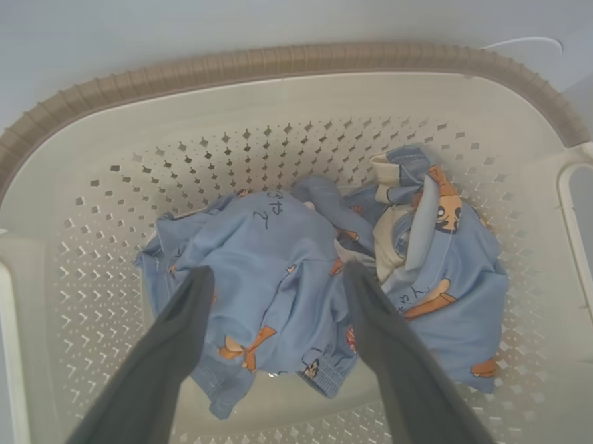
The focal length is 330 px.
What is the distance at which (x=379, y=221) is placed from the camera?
24.8 centimetres

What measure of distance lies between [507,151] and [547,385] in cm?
14.5

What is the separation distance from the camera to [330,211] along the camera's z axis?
24.0cm

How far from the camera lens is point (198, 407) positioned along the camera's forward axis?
0.249 metres

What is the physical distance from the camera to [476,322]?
19.9cm

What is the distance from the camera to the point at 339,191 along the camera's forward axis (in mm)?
242

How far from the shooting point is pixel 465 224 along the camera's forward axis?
0.213 metres

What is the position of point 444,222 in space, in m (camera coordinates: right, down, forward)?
(0.097, 0.000, 0.219)

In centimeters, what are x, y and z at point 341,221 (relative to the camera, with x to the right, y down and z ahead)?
(3.3, 0.0, 24.3)

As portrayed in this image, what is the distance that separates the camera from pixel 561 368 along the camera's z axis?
0.643 feet

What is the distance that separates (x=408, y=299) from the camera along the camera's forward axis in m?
0.221

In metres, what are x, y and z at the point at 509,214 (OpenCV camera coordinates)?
(0.136, -0.005, 0.212)

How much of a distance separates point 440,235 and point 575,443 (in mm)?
133

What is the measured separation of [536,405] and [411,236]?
0.127 meters

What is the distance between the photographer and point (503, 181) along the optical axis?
20.3 cm

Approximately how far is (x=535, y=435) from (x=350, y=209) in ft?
0.584

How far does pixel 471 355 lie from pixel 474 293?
0.039 m

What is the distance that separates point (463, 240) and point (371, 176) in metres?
0.071
